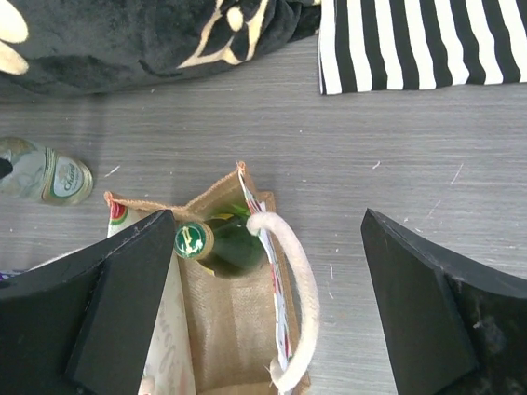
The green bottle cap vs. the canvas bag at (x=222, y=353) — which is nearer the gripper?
green bottle cap
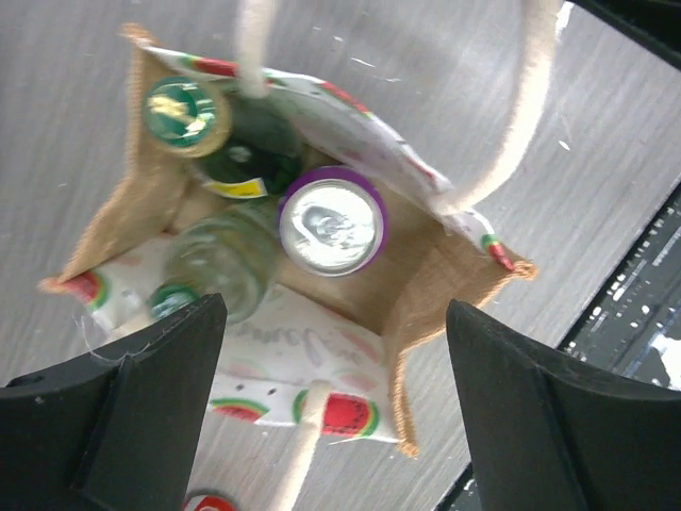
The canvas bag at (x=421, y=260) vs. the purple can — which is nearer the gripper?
purple can
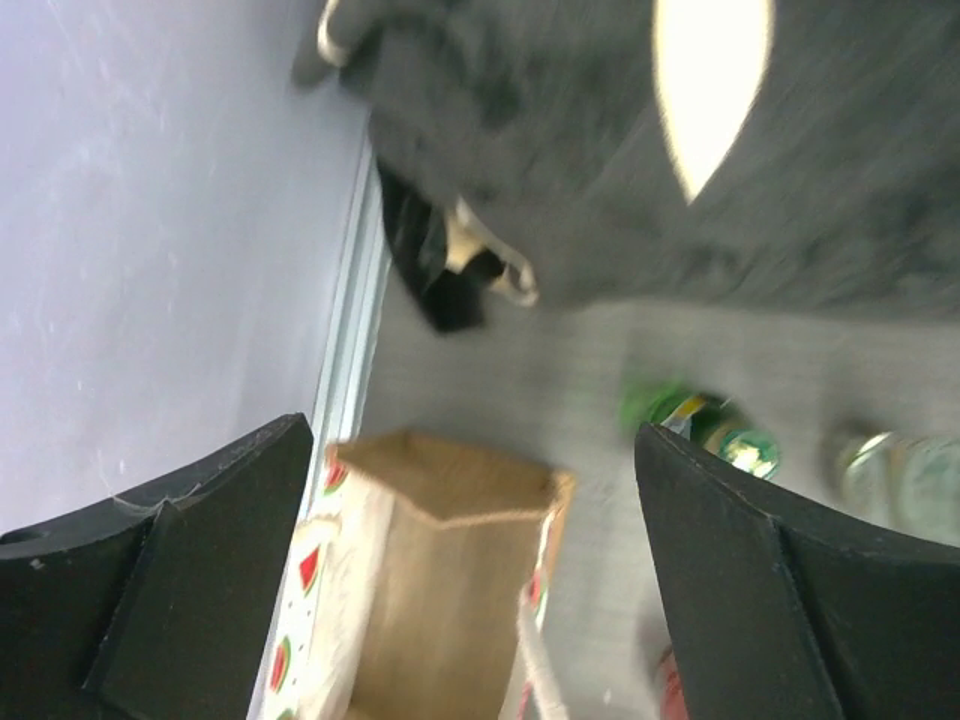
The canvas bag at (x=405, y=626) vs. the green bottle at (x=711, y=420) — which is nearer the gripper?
green bottle
